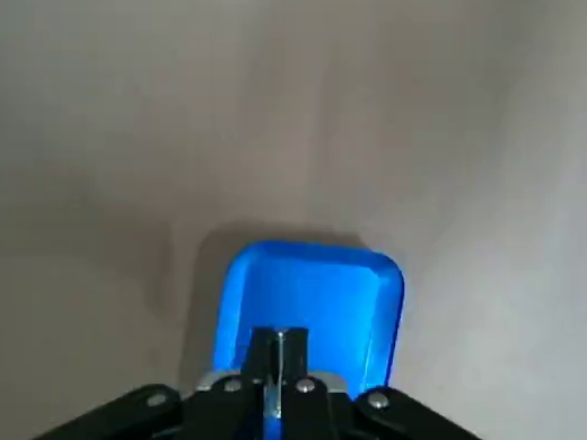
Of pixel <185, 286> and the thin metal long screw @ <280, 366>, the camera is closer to the thin metal long screw @ <280, 366>.
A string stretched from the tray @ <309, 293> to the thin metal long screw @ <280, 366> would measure 7cm.
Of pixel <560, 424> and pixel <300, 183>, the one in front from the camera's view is pixel <300, 183>.
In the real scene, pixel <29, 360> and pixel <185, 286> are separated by 7cm, point to point.
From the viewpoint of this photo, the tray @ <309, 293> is 20cm away.
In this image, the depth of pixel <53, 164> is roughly 18cm.
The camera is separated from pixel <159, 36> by 19cm.
